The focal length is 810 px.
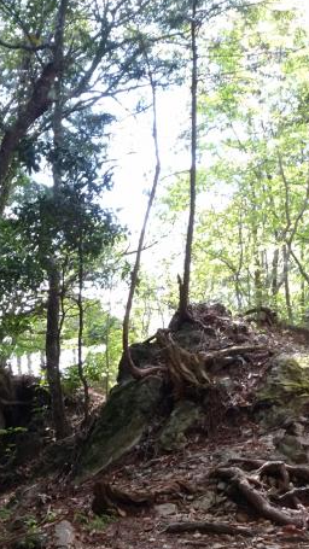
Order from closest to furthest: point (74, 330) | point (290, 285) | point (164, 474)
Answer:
point (164, 474) < point (74, 330) < point (290, 285)

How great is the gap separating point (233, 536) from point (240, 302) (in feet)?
63.3

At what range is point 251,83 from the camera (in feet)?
64.7

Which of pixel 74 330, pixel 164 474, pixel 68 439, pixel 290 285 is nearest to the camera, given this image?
pixel 164 474

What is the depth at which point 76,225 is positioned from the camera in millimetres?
13128

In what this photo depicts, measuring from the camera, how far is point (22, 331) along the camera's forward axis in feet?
48.5

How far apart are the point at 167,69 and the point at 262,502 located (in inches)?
328

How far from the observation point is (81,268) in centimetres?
1334

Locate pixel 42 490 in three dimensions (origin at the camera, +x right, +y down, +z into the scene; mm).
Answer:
(-1597, 3091, 11299)

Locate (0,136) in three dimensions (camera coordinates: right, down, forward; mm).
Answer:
(-2671, -2327, 14492)

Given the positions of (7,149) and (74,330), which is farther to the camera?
(74,330)

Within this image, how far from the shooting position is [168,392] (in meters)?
12.7

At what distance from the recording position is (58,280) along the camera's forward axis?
13.5 meters

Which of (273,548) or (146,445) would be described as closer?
(273,548)

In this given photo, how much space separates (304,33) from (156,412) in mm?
11848

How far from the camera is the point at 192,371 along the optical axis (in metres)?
12.7

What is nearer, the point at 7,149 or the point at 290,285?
the point at 7,149

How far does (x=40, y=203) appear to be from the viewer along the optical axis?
13018mm

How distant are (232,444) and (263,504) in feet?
8.09

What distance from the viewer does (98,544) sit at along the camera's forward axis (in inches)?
321

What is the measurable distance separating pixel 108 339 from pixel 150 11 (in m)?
7.43

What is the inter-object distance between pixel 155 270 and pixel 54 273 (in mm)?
13438

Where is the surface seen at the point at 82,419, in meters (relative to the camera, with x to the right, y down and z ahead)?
(-1.29, 2.61, 14.48)
